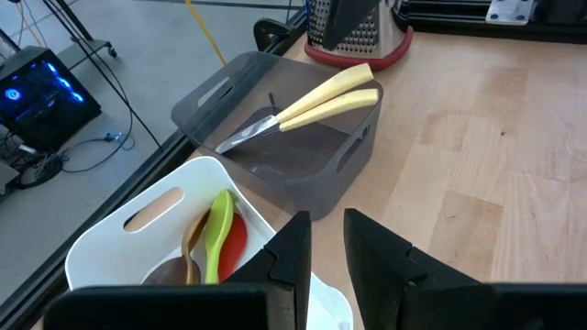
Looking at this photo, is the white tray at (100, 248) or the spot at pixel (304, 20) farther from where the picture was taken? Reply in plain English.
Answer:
Comparing the spot at pixel (304, 20) and the white tray at (100, 248), the more distant object is the spot at pixel (304, 20).
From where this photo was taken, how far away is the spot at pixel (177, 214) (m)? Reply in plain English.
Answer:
The distance from the camera to the spot at pixel (177, 214) is 0.279 meters.
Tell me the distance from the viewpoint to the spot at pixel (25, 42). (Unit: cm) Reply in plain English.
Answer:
The camera is separated from the spot at pixel (25, 42) by 251.8 centimeters.
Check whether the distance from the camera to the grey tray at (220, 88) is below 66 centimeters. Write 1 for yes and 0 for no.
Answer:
1
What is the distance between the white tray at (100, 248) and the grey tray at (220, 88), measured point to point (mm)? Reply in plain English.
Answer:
distance from the white tray at (100, 248) to the grey tray at (220, 88) is roughly 215 millimeters
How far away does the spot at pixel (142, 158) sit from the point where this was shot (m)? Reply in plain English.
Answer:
The range from the camera to the spot at pixel (142, 158) is 1.763 meters.
